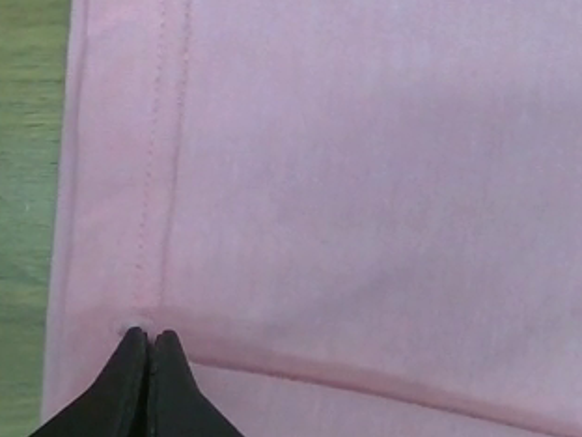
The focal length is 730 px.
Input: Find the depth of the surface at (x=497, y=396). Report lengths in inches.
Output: The depth is 6.6in.
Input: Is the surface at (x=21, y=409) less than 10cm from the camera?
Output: no
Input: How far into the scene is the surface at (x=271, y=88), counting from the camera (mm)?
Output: Roughly 165mm from the viewpoint.
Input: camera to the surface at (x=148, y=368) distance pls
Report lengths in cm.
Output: Close to 11.8cm.
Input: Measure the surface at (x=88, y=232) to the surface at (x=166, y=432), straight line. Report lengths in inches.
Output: Close to 3.3in.
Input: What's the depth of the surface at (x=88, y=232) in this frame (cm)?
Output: About 16.4cm.
